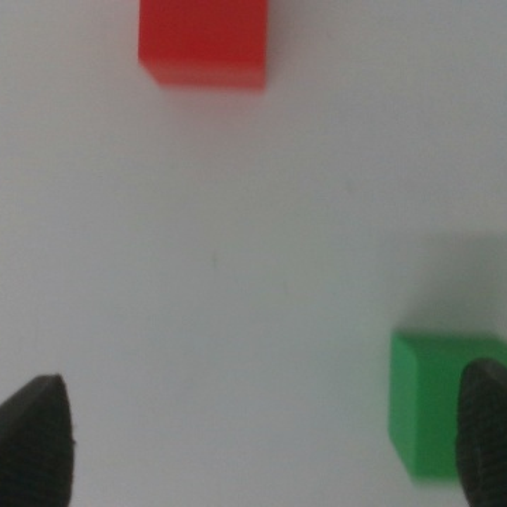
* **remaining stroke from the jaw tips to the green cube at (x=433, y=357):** 128 millimeters
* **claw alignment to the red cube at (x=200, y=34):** Left 23 millimeters; up 58 millimeters
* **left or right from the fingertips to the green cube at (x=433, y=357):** Right
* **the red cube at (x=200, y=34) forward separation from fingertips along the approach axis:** 164 millimeters
